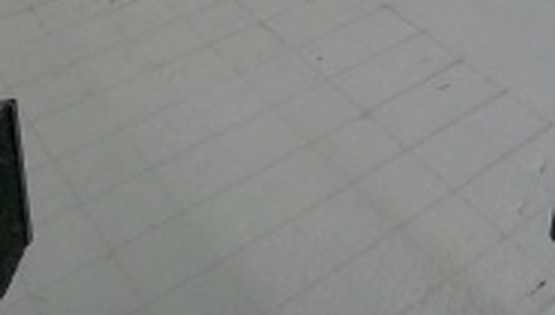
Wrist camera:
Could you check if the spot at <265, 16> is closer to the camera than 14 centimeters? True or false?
false

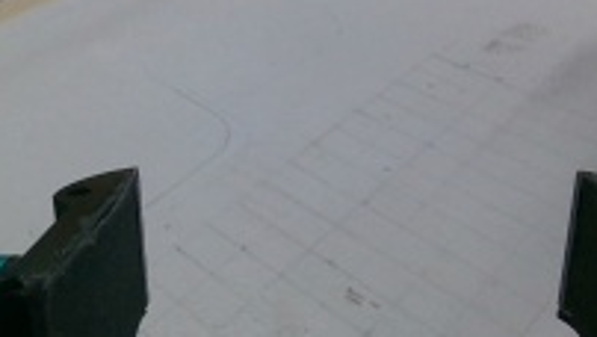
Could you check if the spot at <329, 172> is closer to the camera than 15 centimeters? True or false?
false

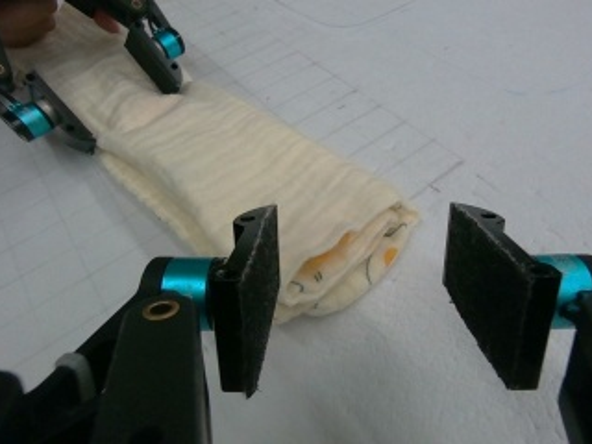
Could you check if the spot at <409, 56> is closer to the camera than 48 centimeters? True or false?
true

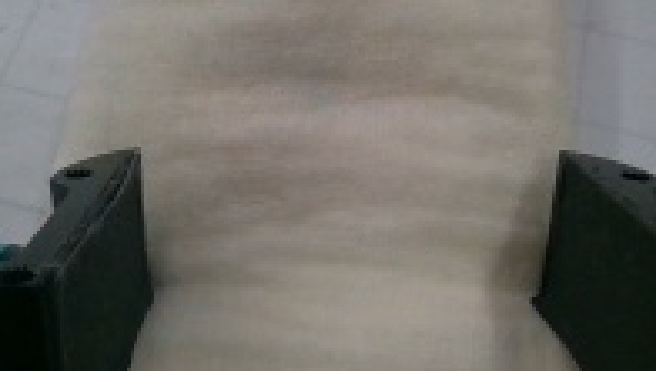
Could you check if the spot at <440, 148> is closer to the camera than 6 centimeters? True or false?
false

